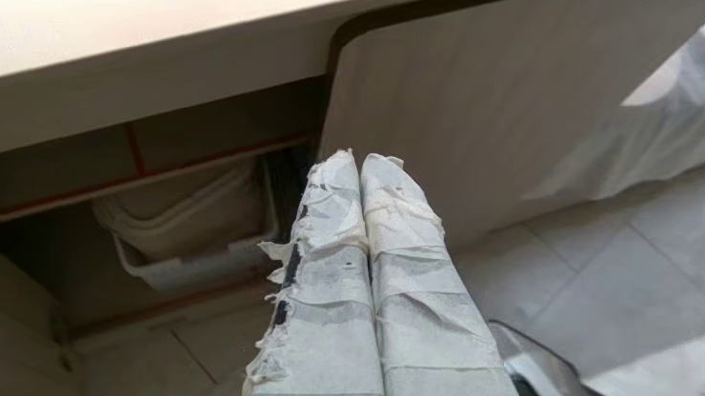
**Question:** Which is closer to where the photo was taken from, the white bin at (191, 231) or the surface at (412, 35)? Answer in a sentence.
**Answer:** That's the surface at (412, 35).

**Question:** Which is closer to where the photo was taken from, the surface at (215, 218) or the surface at (104, 189)? Answer in a sentence.
**Answer:** That's the surface at (104, 189).

**Question:** Which is closer to where the photo was taken from, the surface at (651, 337) or the surface at (388, 17)? Answer in a sentence.
**Answer:** That's the surface at (388, 17).

**Question:** Which is closer to where the photo was taken from, the surface at (620, 296) or the surface at (72, 271)? Answer in a sentence.
**Answer:** That's the surface at (72, 271).

**Question:** Straight-line distance, the surface at (412, 35) to the white bin at (191, 231)? Tell me briefly.
**Answer:** approx 58.6 cm

**Question:** Straight-line distance, the surface at (104, 189) to the surface at (72, 271)? Answer in a sentence.
**Answer:** They're about 40.5 cm apart.

